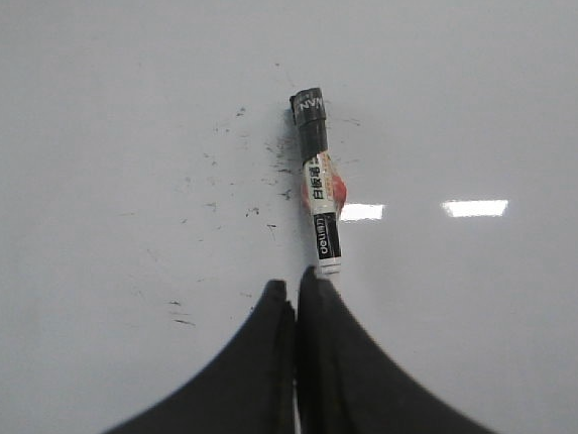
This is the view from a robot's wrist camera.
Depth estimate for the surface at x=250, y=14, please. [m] It's about 0.34m away.
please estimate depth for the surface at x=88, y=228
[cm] About 34cm from the camera.
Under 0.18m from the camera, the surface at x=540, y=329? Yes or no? No.
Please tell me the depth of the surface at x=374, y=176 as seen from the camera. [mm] Close to 332mm.
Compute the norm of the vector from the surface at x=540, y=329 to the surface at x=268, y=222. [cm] Around 19cm.
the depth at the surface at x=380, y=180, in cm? That's 33cm.
